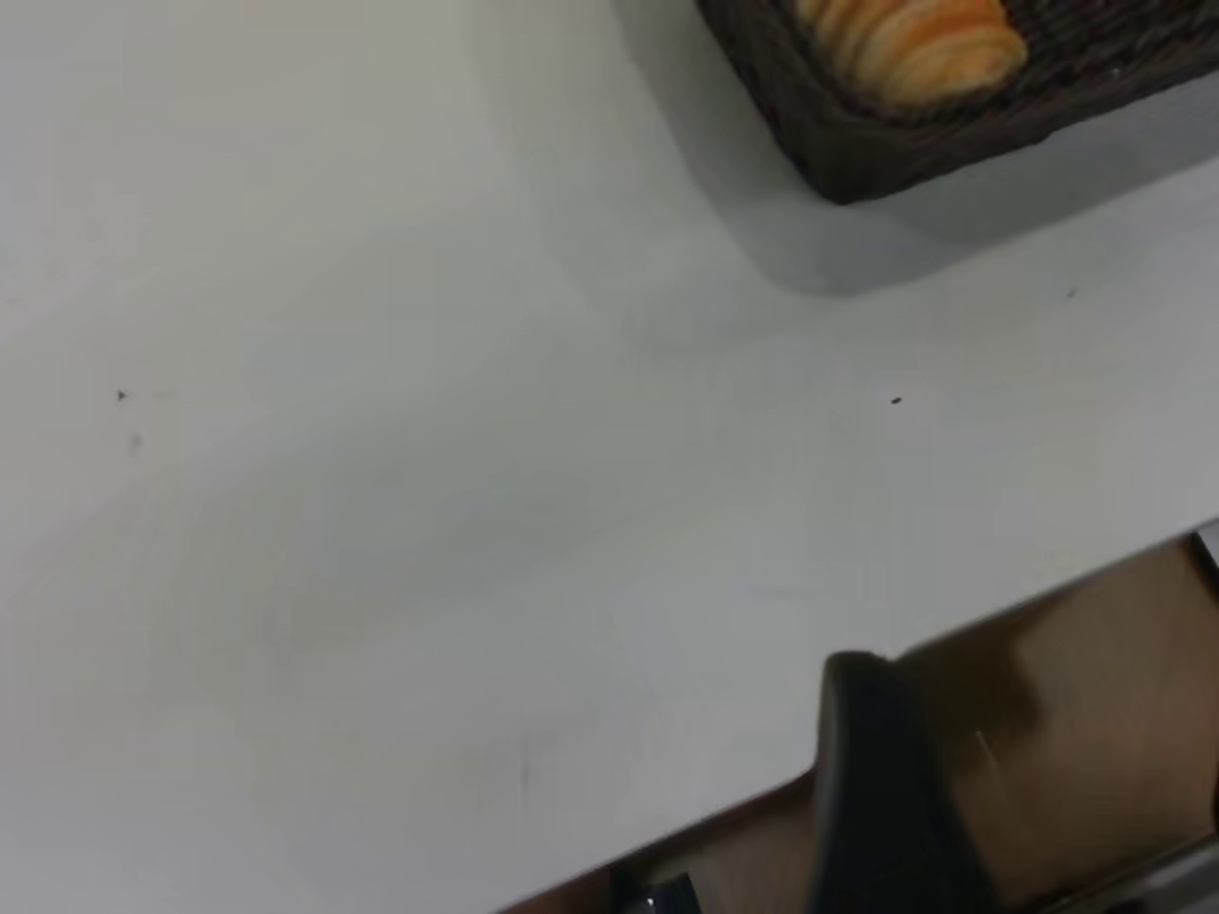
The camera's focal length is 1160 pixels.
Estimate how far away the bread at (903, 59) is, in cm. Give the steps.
Physical size ~ 7.1 cm
Edge pixels: (818, 59), (1025, 59)
Apparent size = 1025 - 818 = 207 px
Distance from the camera = focal length * physical size / apparent size = 1160 * 7.1 / 207 = 39.8 cm
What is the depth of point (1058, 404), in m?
0.451
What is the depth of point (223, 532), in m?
0.432
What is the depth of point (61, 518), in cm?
43.4
